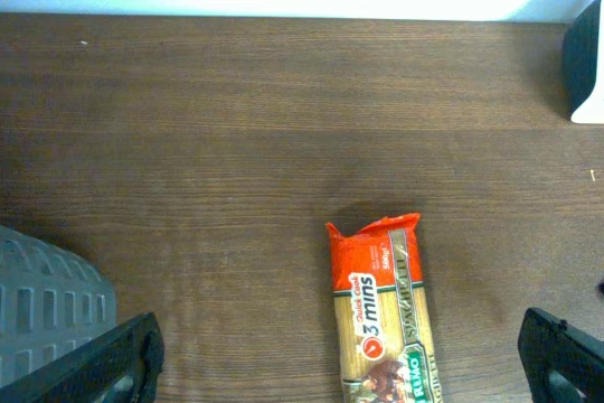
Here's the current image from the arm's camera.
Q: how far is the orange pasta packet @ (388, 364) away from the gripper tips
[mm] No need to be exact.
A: 244 millimeters
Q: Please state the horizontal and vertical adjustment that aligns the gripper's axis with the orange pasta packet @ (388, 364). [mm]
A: 39 millimeters right, then 190 millimeters down
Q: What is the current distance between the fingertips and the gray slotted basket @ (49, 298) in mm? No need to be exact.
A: 234 millimeters
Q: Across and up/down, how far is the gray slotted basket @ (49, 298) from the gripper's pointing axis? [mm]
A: 189 millimeters left, then 85 millimeters down
